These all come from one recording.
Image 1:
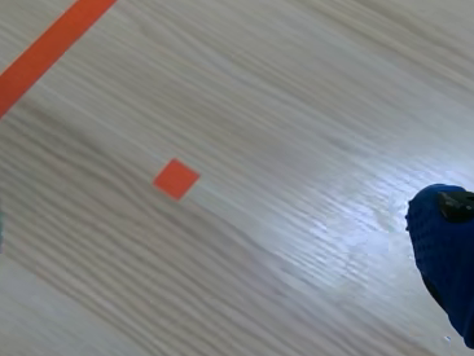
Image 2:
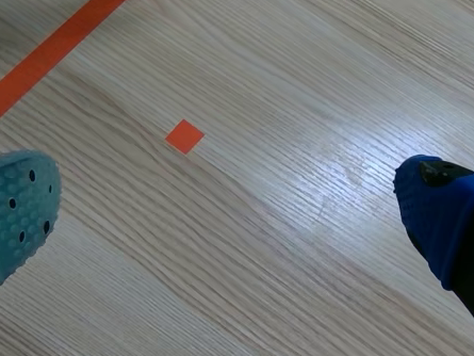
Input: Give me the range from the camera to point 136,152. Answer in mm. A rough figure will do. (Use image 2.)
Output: 293
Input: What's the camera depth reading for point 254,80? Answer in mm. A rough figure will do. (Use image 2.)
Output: 318
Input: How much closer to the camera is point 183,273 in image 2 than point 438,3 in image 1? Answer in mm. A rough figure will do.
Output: 97
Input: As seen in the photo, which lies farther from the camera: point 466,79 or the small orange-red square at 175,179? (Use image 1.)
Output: point 466,79
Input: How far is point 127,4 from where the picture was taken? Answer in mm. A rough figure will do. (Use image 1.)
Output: 342
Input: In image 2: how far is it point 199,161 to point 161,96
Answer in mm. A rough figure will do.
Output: 57
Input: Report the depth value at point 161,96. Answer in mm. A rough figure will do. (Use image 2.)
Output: 307
